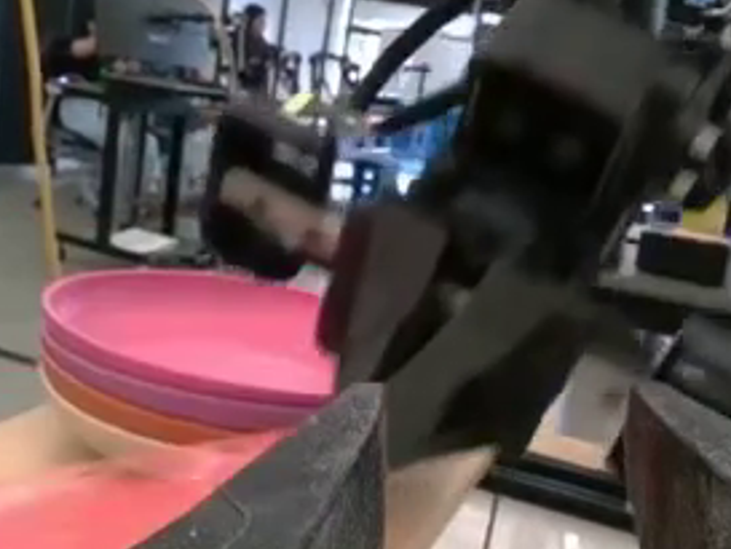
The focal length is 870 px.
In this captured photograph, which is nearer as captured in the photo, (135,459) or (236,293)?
(135,459)

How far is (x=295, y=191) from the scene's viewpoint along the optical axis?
0.922 feet

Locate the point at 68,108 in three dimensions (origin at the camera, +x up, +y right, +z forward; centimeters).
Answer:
(94.7, -168.4, 509.8)

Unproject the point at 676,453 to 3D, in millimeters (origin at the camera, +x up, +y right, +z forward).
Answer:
(-18, 32, 85)

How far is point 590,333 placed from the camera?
245mm

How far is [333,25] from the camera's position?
5.437 m

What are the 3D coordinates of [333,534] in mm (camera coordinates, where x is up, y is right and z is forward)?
(-22, -3, 73)

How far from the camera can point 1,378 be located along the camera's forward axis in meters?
2.928

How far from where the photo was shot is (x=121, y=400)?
0.330m

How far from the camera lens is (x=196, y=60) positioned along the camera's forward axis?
4.981 metres

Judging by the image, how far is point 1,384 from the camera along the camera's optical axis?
2.880m

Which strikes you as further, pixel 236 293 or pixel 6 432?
pixel 236 293

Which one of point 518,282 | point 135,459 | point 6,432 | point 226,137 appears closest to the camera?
point 518,282

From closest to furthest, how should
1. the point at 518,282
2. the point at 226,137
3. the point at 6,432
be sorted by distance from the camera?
1. the point at 518,282
2. the point at 226,137
3. the point at 6,432

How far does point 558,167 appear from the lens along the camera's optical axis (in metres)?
0.245

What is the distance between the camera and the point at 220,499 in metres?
0.074

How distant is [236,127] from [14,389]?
9.320 ft

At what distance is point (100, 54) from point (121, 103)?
0.266m

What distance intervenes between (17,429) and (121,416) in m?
0.096

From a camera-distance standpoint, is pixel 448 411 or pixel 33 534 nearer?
pixel 448 411

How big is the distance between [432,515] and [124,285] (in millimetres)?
192

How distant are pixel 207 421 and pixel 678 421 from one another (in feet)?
0.832

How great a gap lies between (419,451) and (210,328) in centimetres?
23.5
